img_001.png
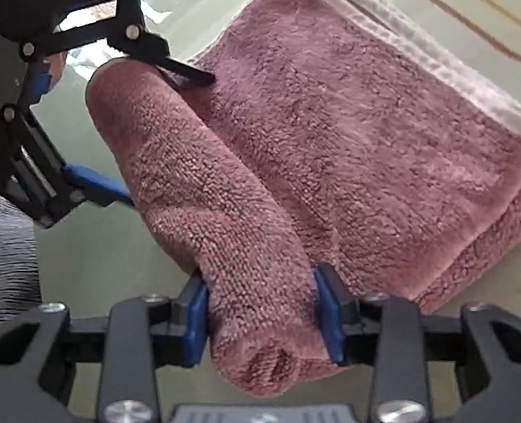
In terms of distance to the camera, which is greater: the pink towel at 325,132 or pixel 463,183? the pink towel at 325,132
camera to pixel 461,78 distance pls 14.8 cm
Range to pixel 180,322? 9.8 cm
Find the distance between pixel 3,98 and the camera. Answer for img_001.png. 22.8 cm
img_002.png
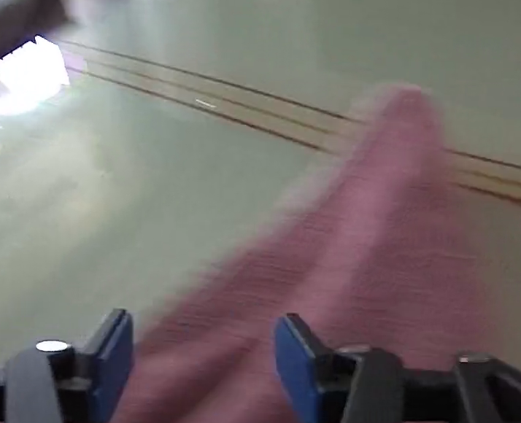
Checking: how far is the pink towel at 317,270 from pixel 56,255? 15.2 cm
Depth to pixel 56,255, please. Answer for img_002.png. 30.5 cm
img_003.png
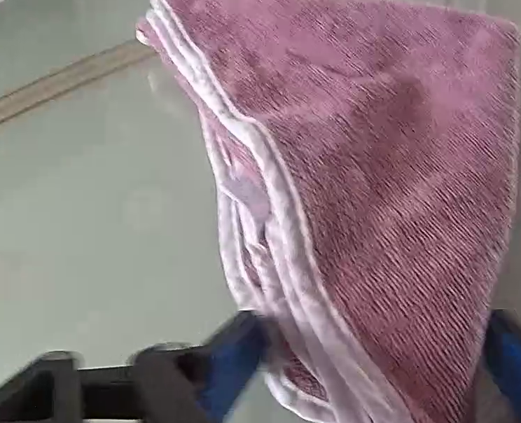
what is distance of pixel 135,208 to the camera 20.7 cm
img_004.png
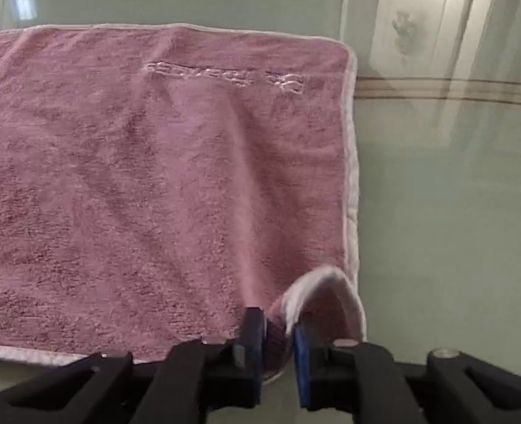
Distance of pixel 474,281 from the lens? 20.9 cm
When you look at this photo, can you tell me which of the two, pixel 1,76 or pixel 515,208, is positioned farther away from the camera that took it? pixel 1,76
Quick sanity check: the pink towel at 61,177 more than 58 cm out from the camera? no
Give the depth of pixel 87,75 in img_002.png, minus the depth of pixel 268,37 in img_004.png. 12.7 cm
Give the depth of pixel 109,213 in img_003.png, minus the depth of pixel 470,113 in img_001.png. 6.3 cm
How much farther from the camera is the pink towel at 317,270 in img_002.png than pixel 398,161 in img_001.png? 12.3 cm
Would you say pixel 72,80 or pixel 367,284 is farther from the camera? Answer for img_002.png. pixel 72,80
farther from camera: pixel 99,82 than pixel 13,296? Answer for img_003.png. yes
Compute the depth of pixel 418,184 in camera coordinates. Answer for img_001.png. 14.2 cm
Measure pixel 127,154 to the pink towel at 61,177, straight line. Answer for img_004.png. 4.0 cm
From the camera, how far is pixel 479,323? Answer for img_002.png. 23.7 cm
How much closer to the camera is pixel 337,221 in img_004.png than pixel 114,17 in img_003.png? 16.4 cm
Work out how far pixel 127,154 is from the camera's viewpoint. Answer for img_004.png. 25.0 cm
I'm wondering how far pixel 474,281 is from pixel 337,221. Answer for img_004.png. 7.6 cm
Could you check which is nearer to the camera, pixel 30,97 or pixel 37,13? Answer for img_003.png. pixel 30,97
